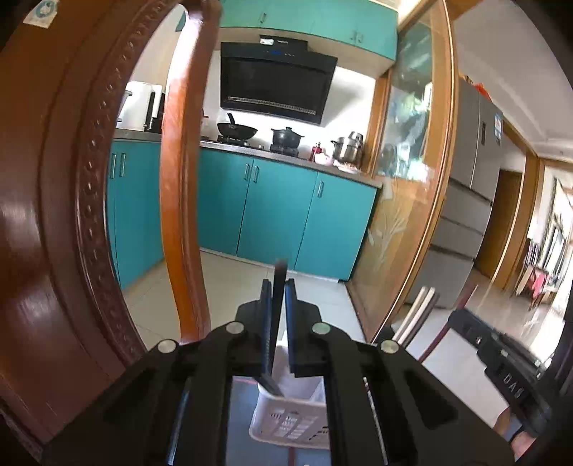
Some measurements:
the spot at pixel x=441, y=174 vs the spot at pixel x=247, y=366 nearer camera: The spot at pixel x=247, y=366.
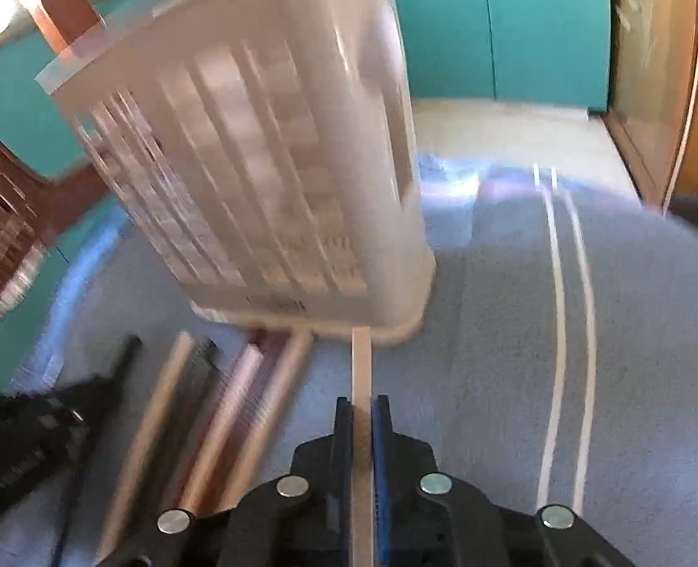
the spot at pixel x=427, y=427 vs the spot at pixel x=305, y=391 nearer camera: The spot at pixel x=427, y=427.
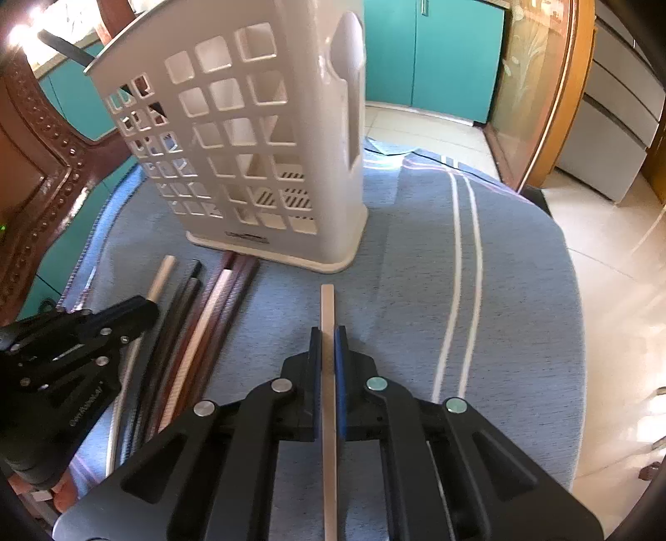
the spot at pixel x=263, y=214 vs the spot at pixel x=219, y=139 nearer camera: The spot at pixel x=219, y=139.
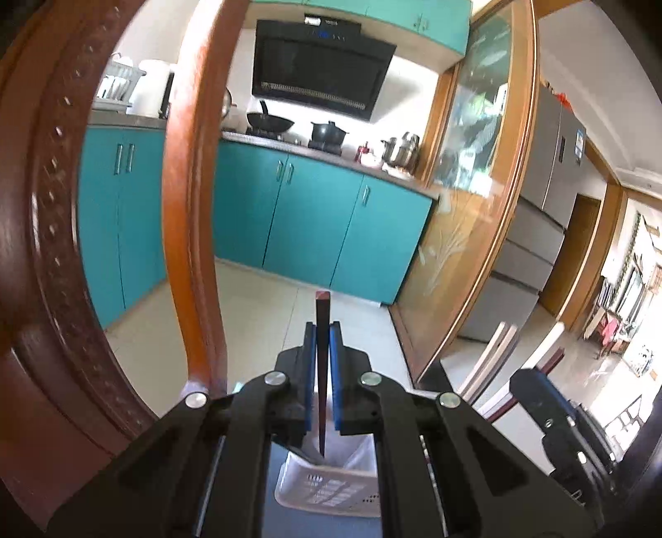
the spot at pixel x=310, y=209 vs the spot at pixel x=423, y=428 nearer camera: The spot at pixel x=423, y=428.
